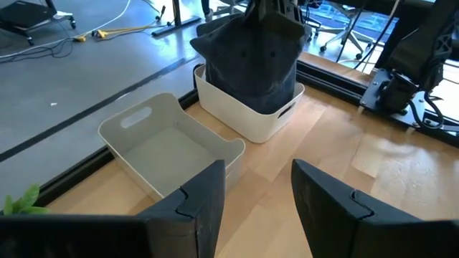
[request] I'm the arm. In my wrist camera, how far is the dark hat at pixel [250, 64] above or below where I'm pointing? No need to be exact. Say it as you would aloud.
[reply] Twenty-eight millimetres up.
